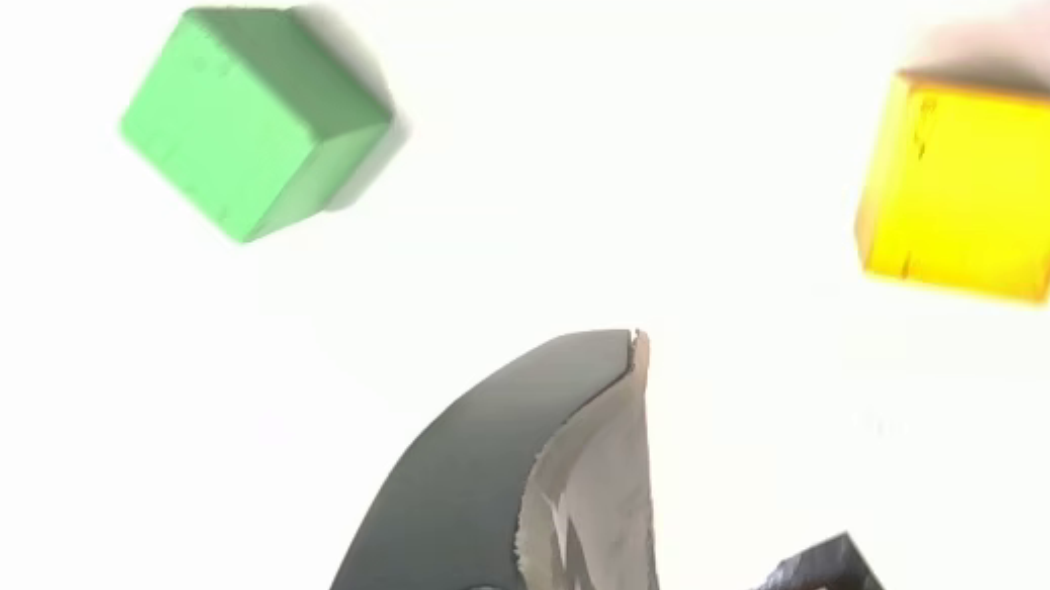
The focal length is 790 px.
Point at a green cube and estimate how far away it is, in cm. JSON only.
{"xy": [253, 120], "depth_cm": 18.5}
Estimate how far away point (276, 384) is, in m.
0.27
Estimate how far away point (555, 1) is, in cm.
19.8
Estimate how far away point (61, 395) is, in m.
0.29
